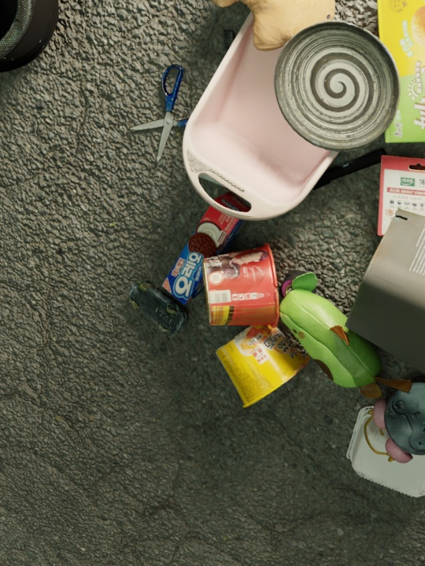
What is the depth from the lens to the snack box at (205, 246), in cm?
122.2
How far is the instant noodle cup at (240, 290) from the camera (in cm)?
116.2
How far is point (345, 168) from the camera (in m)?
1.094
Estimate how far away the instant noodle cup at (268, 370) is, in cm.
123.7
